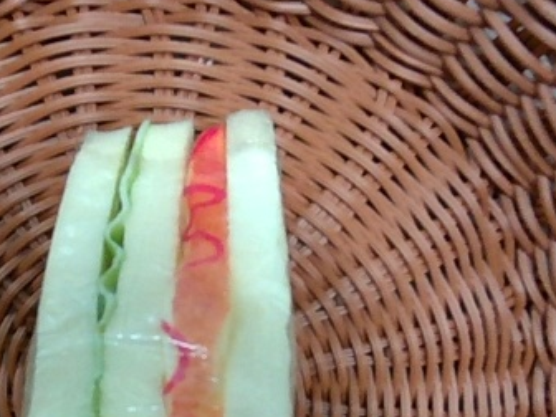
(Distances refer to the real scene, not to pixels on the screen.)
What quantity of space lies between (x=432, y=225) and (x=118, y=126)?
0.299 ft

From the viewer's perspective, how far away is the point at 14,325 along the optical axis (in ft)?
0.576

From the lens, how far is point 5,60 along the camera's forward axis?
0.171 meters

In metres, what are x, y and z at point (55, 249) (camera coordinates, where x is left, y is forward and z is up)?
(0.043, 0.122, -0.008)

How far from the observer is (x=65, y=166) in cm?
17.5

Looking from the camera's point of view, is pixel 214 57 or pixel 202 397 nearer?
pixel 202 397

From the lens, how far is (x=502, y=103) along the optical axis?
0.173 m

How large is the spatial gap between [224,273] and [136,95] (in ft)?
0.267

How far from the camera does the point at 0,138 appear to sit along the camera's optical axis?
0.559 feet

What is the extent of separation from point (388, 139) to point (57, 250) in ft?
0.324

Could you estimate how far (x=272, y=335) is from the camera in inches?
4.25

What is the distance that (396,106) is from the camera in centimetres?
18.5

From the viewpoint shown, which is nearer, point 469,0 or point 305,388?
point 469,0

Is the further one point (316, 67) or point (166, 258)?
point (316, 67)

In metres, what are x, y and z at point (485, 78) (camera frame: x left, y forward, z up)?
(-0.051, 0.169, 0.031)

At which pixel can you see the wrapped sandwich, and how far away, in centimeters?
[156,414], 9.8 centimeters

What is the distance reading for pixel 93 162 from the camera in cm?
13.5
